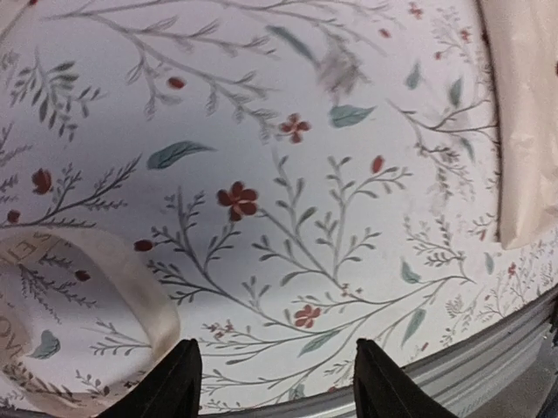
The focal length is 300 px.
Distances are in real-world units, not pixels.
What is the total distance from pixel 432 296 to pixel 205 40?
0.223 meters

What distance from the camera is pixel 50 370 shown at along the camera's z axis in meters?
0.117

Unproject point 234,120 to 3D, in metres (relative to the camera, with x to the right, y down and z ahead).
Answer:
(-0.020, -0.040, 0.136)

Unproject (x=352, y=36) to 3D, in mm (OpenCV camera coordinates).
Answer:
(44, -98, 150)

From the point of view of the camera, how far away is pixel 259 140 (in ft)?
0.464

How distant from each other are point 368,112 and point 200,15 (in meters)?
0.105

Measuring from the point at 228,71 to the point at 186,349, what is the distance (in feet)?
0.395

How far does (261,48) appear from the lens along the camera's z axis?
0.136 meters

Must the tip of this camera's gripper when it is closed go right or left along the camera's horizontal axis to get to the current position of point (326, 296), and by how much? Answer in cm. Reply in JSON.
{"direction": "right", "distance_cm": 2.8}

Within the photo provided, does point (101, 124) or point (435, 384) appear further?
point (435, 384)

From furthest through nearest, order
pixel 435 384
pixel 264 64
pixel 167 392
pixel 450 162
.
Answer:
pixel 435 384 → pixel 450 162 → pixel 264 64 → pixel 167 392

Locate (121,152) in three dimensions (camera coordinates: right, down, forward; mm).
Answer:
(-71, -24, 122)

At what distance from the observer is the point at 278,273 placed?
0.501 ft

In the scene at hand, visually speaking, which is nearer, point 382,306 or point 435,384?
point 382,306

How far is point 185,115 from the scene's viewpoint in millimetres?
129

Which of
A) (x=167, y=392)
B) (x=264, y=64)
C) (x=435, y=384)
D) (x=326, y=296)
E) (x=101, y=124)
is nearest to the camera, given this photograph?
(x=167, y=392)

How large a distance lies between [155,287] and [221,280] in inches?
1.32

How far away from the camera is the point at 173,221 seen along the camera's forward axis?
13.3cm

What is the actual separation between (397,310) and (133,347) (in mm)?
166

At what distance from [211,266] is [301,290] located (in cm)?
5.1

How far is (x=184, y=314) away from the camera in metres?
0.140

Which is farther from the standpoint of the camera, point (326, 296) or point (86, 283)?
point (326, 296)

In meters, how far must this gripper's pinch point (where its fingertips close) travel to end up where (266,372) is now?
0.081

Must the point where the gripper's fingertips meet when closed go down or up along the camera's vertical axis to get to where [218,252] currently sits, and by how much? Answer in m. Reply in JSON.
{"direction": "up", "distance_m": 0.028}

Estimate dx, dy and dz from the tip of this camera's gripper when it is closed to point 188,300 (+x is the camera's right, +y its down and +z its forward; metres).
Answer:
(-0.044, -0.004, 0.046)

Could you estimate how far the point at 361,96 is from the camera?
15.6cm

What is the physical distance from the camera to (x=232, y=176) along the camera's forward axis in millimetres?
139
